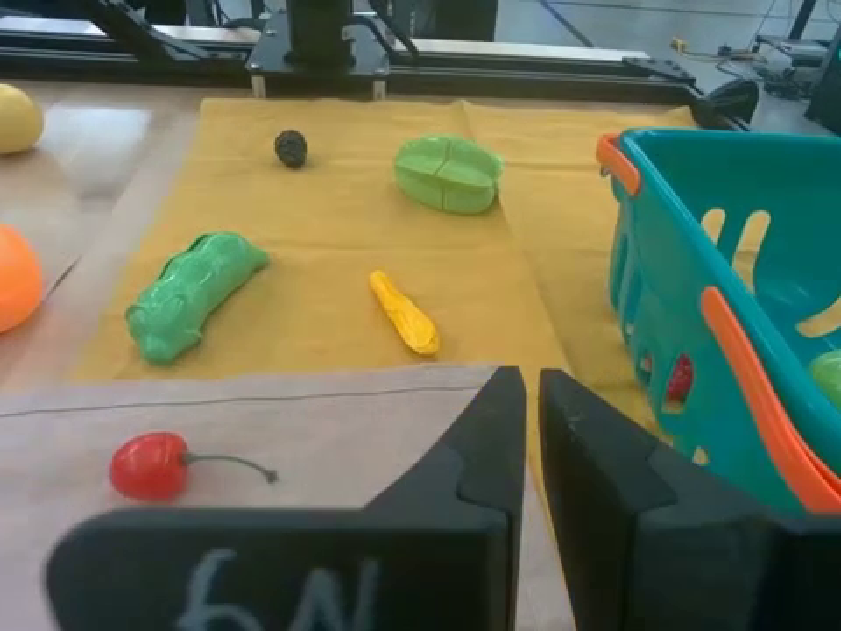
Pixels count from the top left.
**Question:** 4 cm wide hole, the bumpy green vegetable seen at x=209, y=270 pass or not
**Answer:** yes

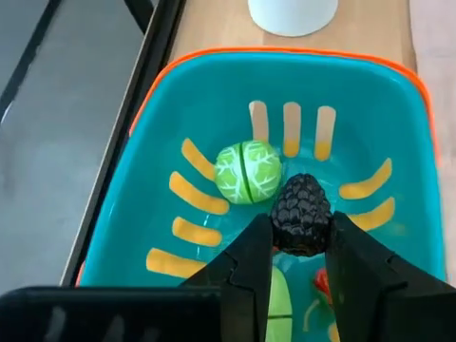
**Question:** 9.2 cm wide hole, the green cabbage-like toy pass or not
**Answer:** yes

